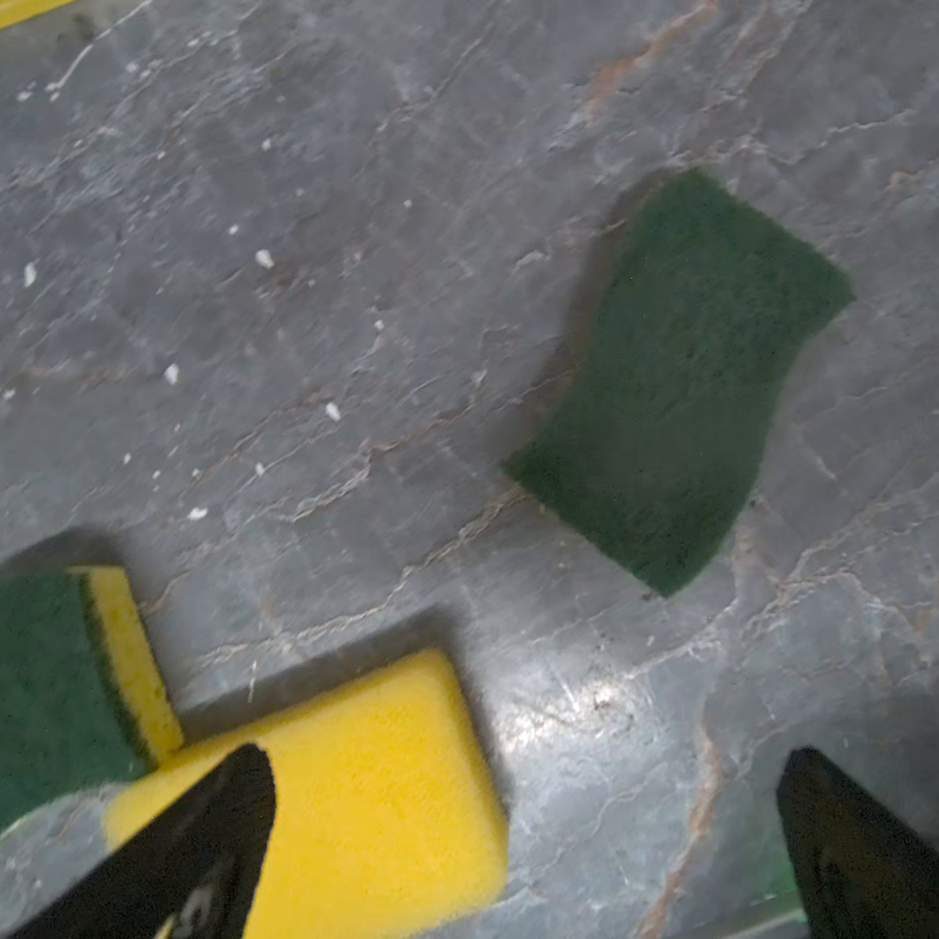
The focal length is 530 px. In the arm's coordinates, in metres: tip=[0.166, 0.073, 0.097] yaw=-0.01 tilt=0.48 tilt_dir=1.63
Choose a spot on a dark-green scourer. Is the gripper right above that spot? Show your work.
Dark-green scourer: at (643, 458)
Going straight down, the gripper lands at: (533, 625)
Offset right in the image: about 0.035 m
Offset up in the image: about 0.054 m
Image right, in the arm's axes = (cos(yaw), sin(yaw)) = (cos(-0.01), sin(-0.01)) = (1.000, -0.010)
Image up, in the arm's axes = (-sin(yaw), cos(yaw)) = (0.010, 1.000)
Move = offset right * image right + offset up * image up = 0.035 * (1.000, -0.010) + 0.054 * (0.010, 1.000) = (0.036, 0.054) m
New position = tip + move = (0.166, 0.073) + (0.036, 0.054) = (0.202, 0.127) m
Distance to move = sqrt(0.036^2 + 0.054^2) = 0.065 m
Lined up (within 0.02 m)? 0.065 >= 0.02, so no
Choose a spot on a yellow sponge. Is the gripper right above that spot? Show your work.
Yellow sponge: at (387, 836)
Going straight down, the gripper lands at: (533, 625)
Offset right in the image: about -0.045 m
Offset up in the image: about -0.056 m
Image right, in the arm's axes = (cos(yaw), sin(yaw)) = (cos(-0.01), sin(-0.01)) = (1.000, -0.010)
Image up, in the arm's axes = (-sin(yaw), cos(yaw)) = (0.010, 1.000)
Move = offset right * image right + offset up * image up = -0.045 * (1.000, -0.010) + (-0.056) * (0.010, 1.000) = (-0.046, -0.056) m
New position = tip + move = (0.166, 0.073) + (-0.046, -0.056) = (0.120, 0.017) m
Distance to move = sqrt((-0.046)^2 + (-0.056)^2) = 0.072 m
Lined up (within 0.02 m)? 0.072 >= 0.02, so no
